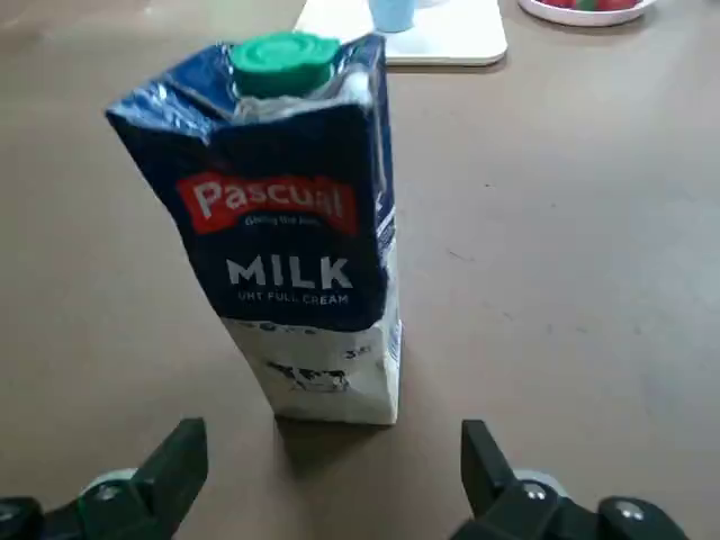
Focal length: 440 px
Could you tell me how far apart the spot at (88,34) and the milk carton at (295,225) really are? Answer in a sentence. The estimated distance from the milk carton at (295,225) to the spot at (88,34) is 68.7cm.
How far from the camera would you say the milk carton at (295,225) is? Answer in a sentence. In camera coordinates, the milk carton at (295,225) has a depth of 13.5cm.
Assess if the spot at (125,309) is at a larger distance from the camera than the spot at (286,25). No
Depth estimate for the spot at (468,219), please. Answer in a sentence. The spot at (468,219) lies at roughly 35.4cm from the camera.
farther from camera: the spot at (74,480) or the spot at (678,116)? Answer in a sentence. Between the spot at (74,480) and the spot at (678,116), the object deeper in the scene is the spot at (678,116).
